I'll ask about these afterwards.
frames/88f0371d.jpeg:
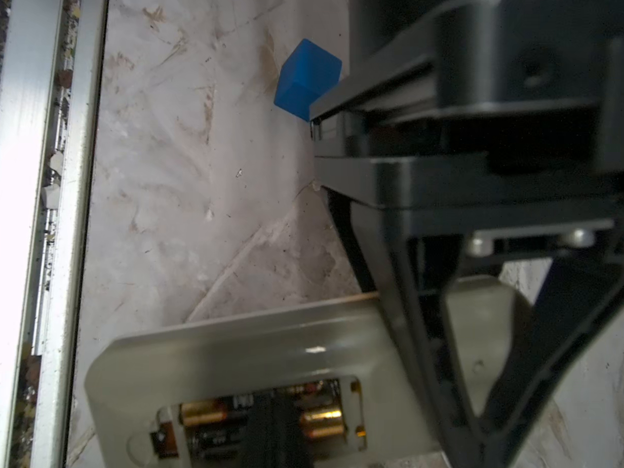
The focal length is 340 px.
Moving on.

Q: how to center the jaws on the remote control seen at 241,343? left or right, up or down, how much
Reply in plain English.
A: 0.7 cm left and 1.6 cm up in the gripper's own frame.
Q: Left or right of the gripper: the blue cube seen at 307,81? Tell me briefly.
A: Pretty sure it's right.
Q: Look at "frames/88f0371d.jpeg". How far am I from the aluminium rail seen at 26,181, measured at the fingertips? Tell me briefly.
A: approx 15.4 cm
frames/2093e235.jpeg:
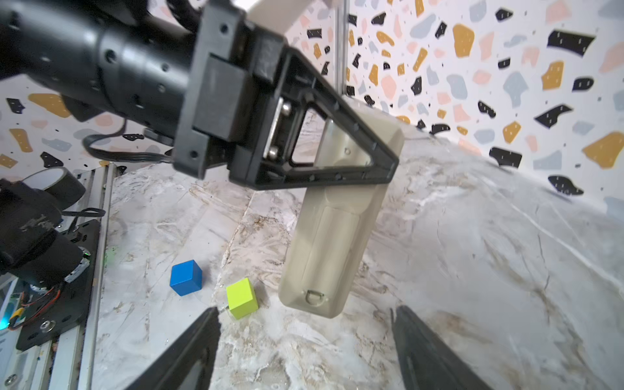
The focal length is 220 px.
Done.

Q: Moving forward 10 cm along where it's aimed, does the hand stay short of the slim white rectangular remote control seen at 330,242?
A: No
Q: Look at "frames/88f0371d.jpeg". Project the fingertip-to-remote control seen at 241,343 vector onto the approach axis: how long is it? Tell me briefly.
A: Approximately 0.8 cm.
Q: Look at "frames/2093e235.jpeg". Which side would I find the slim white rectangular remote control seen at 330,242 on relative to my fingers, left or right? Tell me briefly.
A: Right.
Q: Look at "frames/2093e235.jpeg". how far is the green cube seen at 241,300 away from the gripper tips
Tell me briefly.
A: It's 20.5 cm.
